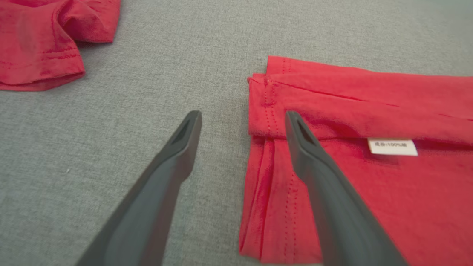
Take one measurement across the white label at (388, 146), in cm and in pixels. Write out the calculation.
True size ≈ 2.8 cm
Opposite edges: (368, 146), (416, 148)
Apparent size = sqrt((416 - 368)^2 + (148 - 146)^2) = 48 px
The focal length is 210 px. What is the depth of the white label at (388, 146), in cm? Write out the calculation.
Depth = focal length * true size / apparent size = 210 * 2.8 / 48 = 12.2 cm
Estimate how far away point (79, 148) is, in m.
0.13
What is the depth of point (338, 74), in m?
0.14
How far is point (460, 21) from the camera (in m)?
0.29
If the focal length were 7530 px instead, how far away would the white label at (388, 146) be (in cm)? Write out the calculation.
Depth = focal length * true size / apparent size = 7530 * 2.8 / 48 = 439.2 cm
